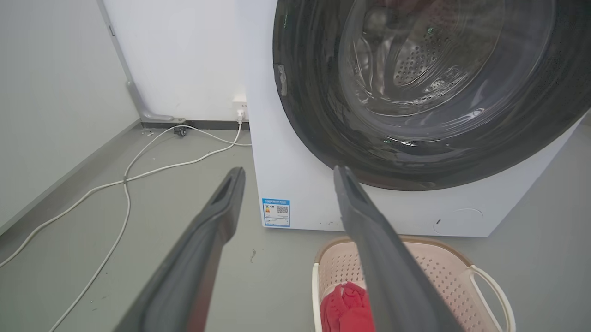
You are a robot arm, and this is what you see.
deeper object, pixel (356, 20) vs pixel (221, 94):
pixel (221, 94)
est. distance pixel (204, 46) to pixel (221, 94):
21.5 centimetres
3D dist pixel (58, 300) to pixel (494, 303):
101.7 centimetres
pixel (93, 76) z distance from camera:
84.9 centimetres
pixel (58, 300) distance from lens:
51.9 centimetres
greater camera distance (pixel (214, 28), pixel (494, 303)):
pixel (214, 28)
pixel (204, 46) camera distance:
94.0 centimetres
